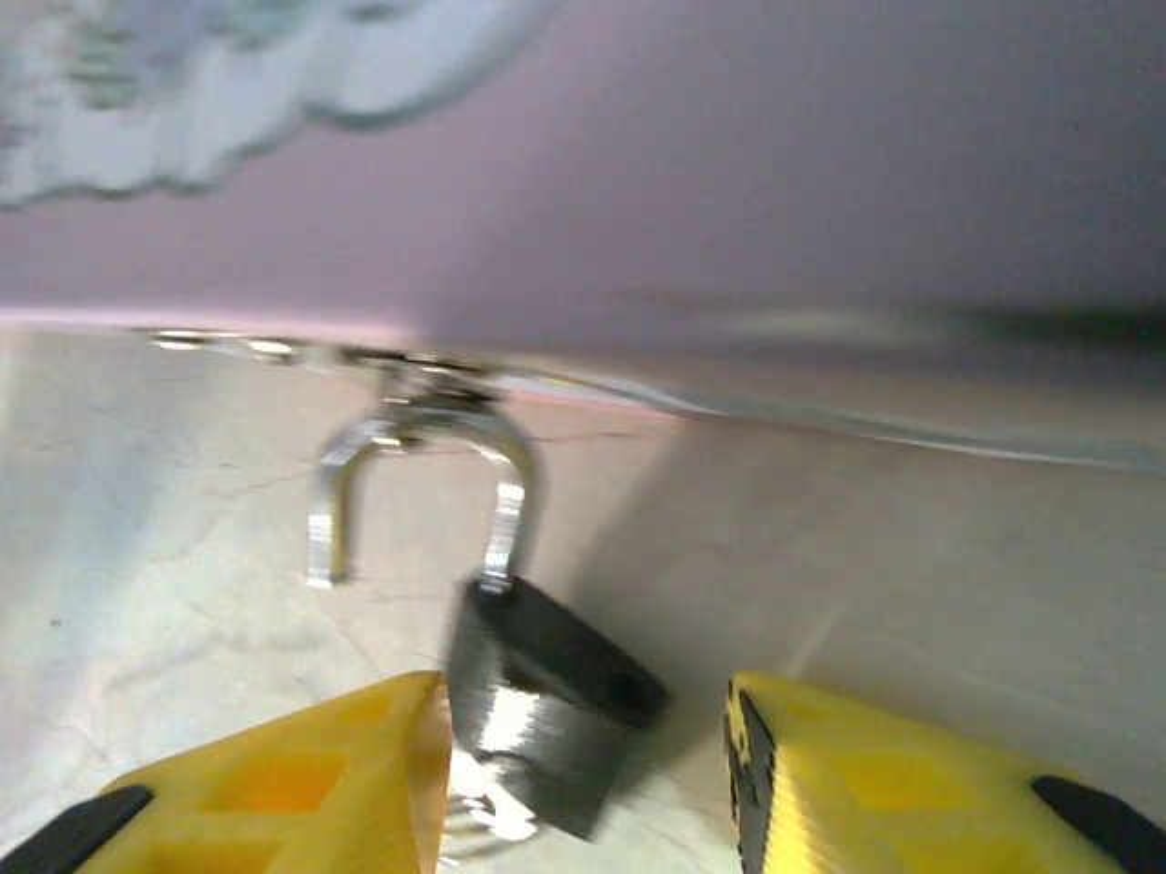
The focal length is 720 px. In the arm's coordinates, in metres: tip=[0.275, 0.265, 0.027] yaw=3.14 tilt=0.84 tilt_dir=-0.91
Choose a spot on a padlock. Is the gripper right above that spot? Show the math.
Padlock: at (549, 700)
Where the gripper would land: (586, 709)
Error right in the image ≈ -0.004 m
Error up in the image ≈ 0.001 m
Image right, in the arm's axes = (cos(yaw), sin(yaw)) = (cos(3.14), sin(3.14)) = (-1.000, 0.002)
Image up, in the arm's axes = (-sin(yaw), cos(yaw)) = (-0.002, -1.000)
Move = error right × image right + error up × image up = -0.004 × (-1.000, 0.002) + 0.001 × (-0.002, -1.000) = (0.004, -0.001) m
New position = tip + move = (0.275, 0.265) + (0.004, -0.001) = (0.279, 0.264) m
Distance to move = √(0.004² + (-0.001)²) = 0.004 m
Lined up (within 0.02 m)? 0.004 < 0.02, so yes
